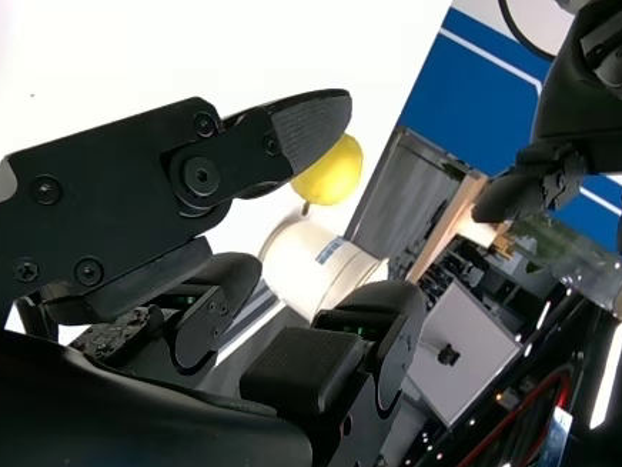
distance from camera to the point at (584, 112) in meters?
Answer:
0.294 m.
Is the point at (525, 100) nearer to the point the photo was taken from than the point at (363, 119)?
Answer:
no
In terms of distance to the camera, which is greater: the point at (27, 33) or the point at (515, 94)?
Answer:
That would be the point at (515, 94).
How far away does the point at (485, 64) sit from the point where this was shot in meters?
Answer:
1.164 m from the camera.
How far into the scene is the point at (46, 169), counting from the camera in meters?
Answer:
The camera is 0.071 m from the point at (46, 169).
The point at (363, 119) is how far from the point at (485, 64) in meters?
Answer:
About 0.651 m.
